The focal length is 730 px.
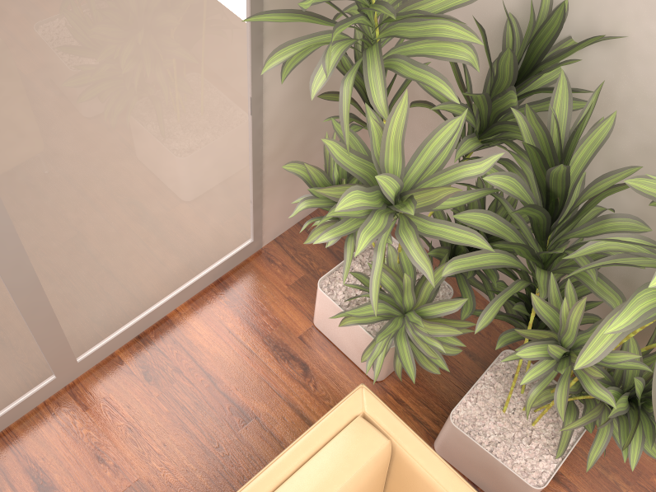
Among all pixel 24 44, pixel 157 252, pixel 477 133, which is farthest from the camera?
pixel 157 252

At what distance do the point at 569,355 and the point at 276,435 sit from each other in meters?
1.41

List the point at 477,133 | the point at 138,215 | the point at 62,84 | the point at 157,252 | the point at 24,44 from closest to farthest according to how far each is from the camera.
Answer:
the point at 24,44 < the point at 62,84 < the point at 477,133 < the point at 138,215 < the point at 157,252

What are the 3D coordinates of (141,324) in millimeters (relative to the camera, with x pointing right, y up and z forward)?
(-784, -330, 3049)

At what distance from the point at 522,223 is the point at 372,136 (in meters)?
0.62

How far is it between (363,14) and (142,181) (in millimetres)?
999

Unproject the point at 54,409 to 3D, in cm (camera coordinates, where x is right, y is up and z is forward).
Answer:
(-110, -65, 289)

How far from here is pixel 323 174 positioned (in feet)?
7.50

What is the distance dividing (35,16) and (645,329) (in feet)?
7.47

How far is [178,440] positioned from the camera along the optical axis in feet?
9.35

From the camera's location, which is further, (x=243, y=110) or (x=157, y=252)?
(x=157, y=252)

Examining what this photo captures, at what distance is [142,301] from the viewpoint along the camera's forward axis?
9.71ft

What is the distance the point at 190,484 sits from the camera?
2750mm

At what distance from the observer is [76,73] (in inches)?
78.7

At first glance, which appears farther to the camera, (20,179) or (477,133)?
(477,133)

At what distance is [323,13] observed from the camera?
8.66ft

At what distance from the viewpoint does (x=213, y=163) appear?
2.72 metres

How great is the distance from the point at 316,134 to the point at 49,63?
1399mm

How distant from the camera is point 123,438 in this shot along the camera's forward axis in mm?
2839

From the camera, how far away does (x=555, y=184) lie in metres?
1.97

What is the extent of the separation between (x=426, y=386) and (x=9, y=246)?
174 cm

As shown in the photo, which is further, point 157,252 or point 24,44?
point 157,252

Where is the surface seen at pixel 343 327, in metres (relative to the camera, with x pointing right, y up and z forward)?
(0.06, -0.34, 2.99)
